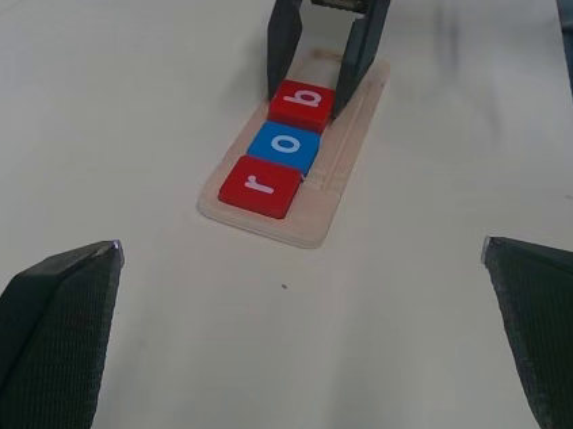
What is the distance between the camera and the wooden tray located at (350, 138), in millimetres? 295 mm
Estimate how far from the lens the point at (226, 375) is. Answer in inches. 8 in
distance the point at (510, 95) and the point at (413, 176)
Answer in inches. 5 in
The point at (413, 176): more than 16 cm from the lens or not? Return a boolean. true
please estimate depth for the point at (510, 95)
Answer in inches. 14 in
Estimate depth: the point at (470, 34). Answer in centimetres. 41 cm
